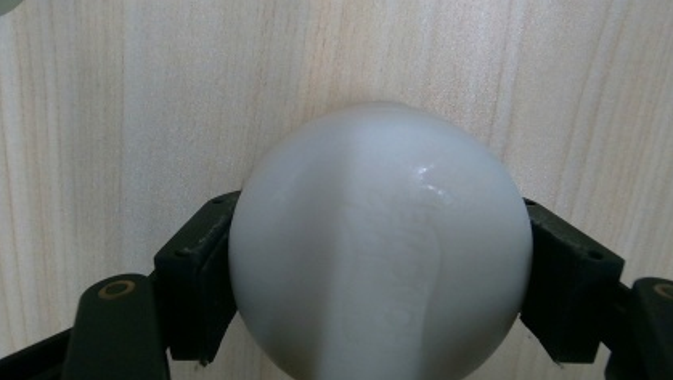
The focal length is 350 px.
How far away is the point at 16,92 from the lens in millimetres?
94

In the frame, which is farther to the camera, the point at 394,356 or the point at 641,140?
the point at 641,140

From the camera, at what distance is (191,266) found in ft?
0.217

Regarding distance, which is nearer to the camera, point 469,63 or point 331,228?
point 331,228

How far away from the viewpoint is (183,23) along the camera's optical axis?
3.63 inches

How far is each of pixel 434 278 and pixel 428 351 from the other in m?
0.015

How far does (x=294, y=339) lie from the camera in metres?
0.070

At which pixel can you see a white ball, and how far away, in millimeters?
(381,246), 64 millimeters

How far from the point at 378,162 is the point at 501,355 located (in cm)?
9.0

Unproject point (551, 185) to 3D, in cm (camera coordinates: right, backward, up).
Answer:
(6.4, -10.3, 0.1)

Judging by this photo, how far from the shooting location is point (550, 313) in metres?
0.073

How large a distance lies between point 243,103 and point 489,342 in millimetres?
84

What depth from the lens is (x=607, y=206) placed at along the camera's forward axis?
0.105 metres

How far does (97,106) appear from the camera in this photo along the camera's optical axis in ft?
0.314

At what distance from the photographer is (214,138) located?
9.8cm

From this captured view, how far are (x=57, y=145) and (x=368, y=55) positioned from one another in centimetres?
9.1

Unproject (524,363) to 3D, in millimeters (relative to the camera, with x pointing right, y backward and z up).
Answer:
(62, -114, -58)
